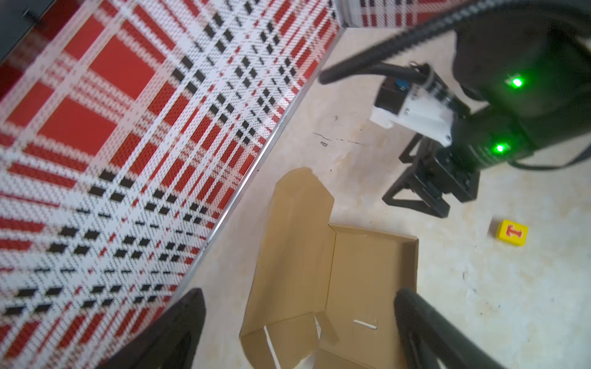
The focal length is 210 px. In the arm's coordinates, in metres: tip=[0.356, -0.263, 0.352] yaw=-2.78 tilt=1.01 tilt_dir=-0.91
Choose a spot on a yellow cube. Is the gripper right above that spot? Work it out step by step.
Yellow cube: at (512, 233)
Going straight down, the gripper lands at: (379, 297)
Error right in the picture ≈ 0.208 m
Error up in the picture ≈ 0.077 m
Picture right, in the arm's axes = (cos(yaw), sin(yaw)) = (cos(-2.78), sin(-2.78)) = (-0.935, -0.354)
Picture up, in the arm's axes = (-sin(yaw), cos(yaw)) = (0.354, -0.935)
Move = error right · picture right + error up · picture up = 0.208 · (-0.935, -0.354) + 0.077 · (0.354, -0.935) = (-0.167, -0.146) m
Target = tip + move = (0.356, -0.263) + (-0.167, -0.146) = (0.189, -0.409) m
Length of the move = √((-0.167)² + (-0.146)²) = 0.222 m
Lined up (within 0.02 m)? 0.222 ≥ 0.02, so no
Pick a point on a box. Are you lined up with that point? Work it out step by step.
Box: at (331, 273)
Going straight down, the gripper lands at: (379, 297)
Error right in the picture ≈ -0.085 m
Error up in the picture ≈ 0.041 m
Picture right, in the arm's axes = (cos(yaw), sin(yaw)) = (cos(-2.78), sin(-2.78)) = (-0.935, -0.354)
Picture up, in the arm's axes = (-sin(yaw), cos(yaw)) = (0.354, -0.935)
Move = error right · picture right + error up · picture up = -0.085 · (-0.935, -0.354) + 0.041 · (0.354, -0.935) = (0.094, -0.008) m
Target = tip + move = (0.356, -0.263) + (0.094, -0.008) = (0.450, -0.271) m
Length of the move = √(0.094² + (-0.008)²) = 0.094 m
Lined up (within 0.02 m)? 0.094 ≥ 0.02, so no
